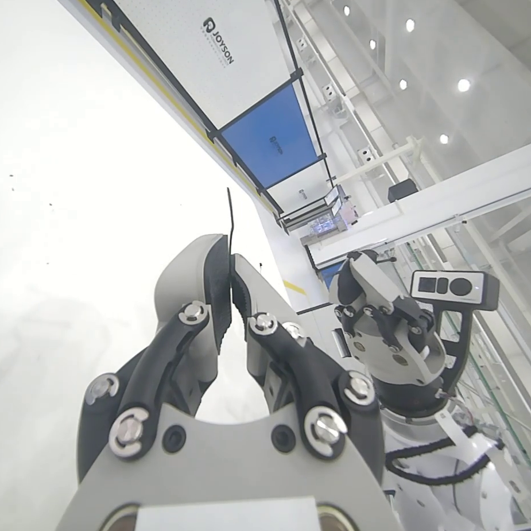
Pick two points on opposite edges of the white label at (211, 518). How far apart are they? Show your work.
Real size ≈ 3.3 cm
Edges: (136, 518), (317, 518)
Size in the image = 317 - 136 = 181 px
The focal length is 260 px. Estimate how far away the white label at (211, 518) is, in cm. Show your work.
Depth = focal length * real size / size in the image = 260 * 3.3 / 181 = 4.7 cm
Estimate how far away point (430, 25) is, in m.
3.512
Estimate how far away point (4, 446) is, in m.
0.124
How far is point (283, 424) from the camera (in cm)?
6.2
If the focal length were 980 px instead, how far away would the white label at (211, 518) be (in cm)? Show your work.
Depth = focal length * real size / size in the image = 980 * 3.3 / 181 = 17.9 cm
